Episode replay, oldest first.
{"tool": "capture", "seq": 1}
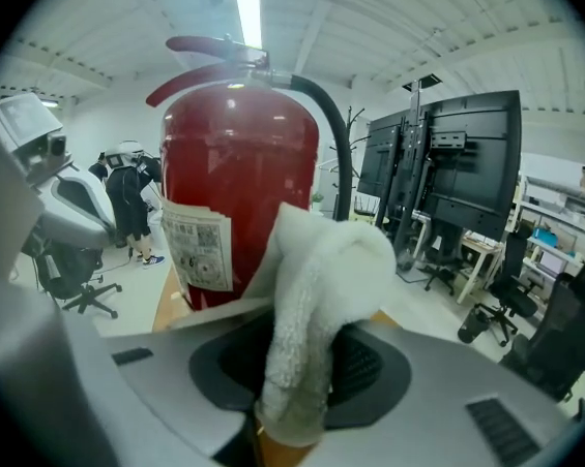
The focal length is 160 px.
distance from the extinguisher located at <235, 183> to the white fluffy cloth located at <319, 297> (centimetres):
7.9
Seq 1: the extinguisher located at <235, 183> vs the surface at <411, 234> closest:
extinguisher located at <235, 183>
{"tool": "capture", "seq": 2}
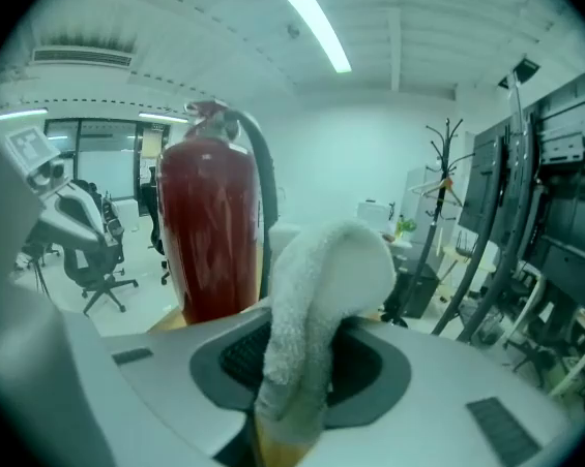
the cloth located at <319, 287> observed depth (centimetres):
7.7
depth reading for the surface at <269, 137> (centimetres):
262.3
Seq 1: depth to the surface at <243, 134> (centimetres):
7.8
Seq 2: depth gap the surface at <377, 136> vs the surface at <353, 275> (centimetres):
168.8
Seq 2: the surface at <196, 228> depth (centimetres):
14.3
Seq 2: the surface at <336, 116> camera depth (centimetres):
197.1
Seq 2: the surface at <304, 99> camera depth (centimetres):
212.7
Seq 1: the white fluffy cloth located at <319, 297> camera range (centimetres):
7.0
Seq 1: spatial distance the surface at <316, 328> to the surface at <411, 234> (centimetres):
321.4
